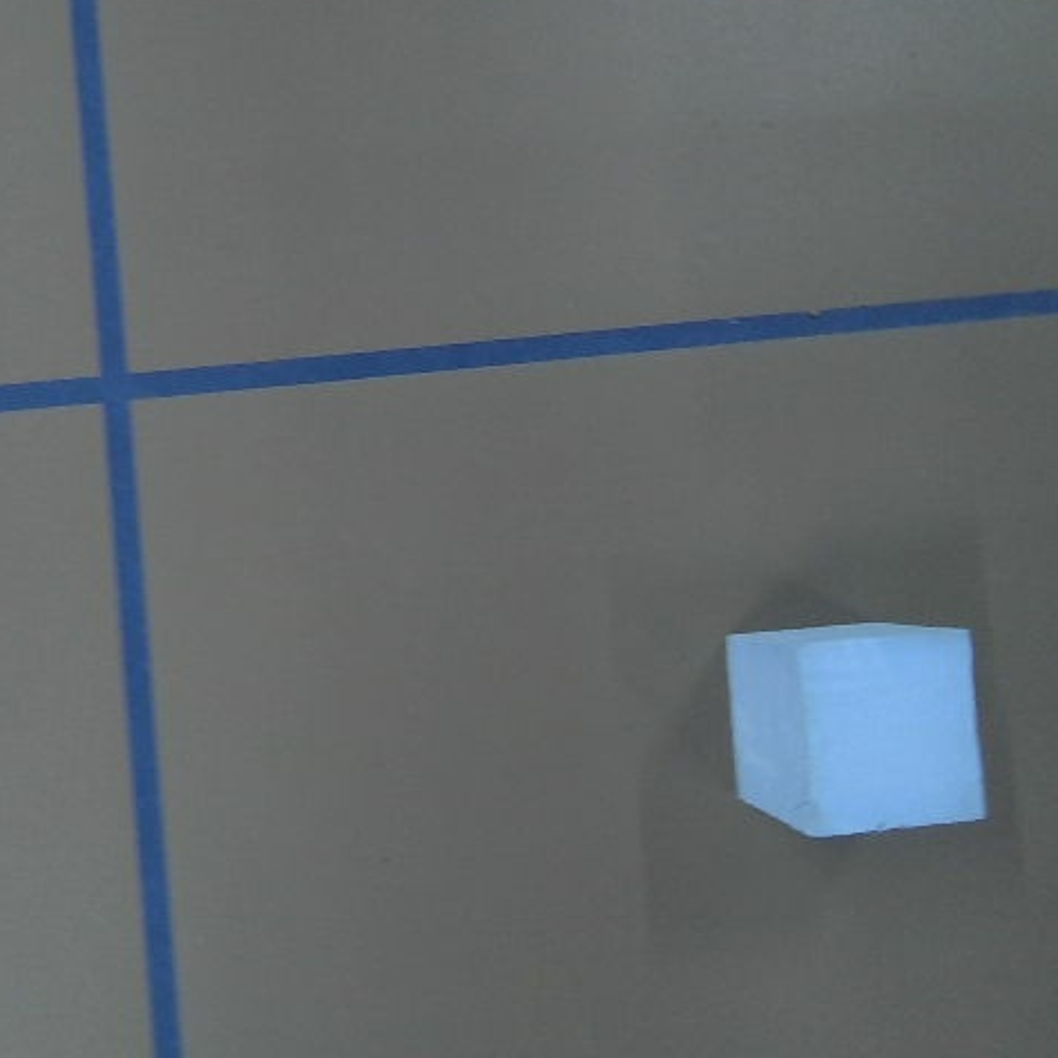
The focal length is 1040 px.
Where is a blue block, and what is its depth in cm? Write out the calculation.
Position in the image: (853, 717)
Edges: (732, 739), (975, 719)
Apparent size = sqrt((975 - 732)**2 + (739 - 719)**2) = 244 px
Physical size ~ 8.1 cm
Distance = focal length * physical size / apparent size = 1040 * 8.1 / 244 = 34.5 cm
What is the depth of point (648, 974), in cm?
38.4
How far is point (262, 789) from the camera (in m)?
0.377
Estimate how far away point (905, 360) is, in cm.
40.2
